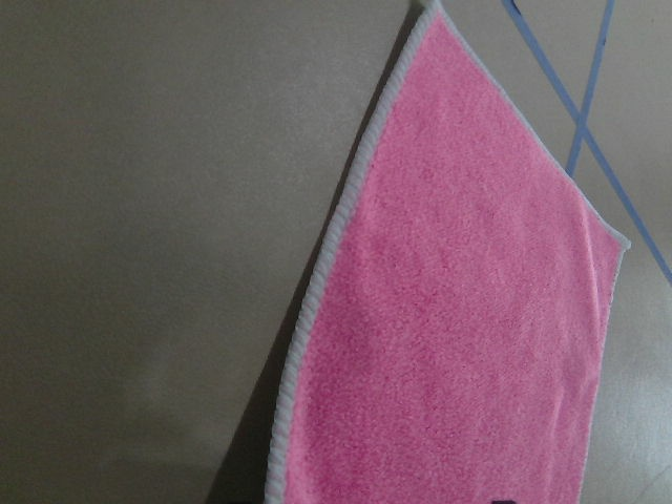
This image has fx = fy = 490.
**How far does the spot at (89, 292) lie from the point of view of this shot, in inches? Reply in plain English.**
From where the picture was taken, the spot at (89, 292) is about 5.1 inches away.

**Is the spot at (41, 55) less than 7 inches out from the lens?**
yes

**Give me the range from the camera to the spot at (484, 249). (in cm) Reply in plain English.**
The spot at (484, 249) has a depth from the camera of 24.1 centimetres.

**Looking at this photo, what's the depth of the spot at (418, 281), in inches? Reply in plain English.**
From the viewpoint of this photo, the spot at (418, 281) is 8.2 inches away.

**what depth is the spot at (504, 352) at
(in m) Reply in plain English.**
The spot at (504, 352) appears at a camera distance of 0.248 metres.

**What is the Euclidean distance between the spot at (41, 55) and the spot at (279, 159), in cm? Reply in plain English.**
A straight line from the spot at (41, 55) to the spot at (279, 159) would be 7.4 centimetres long.

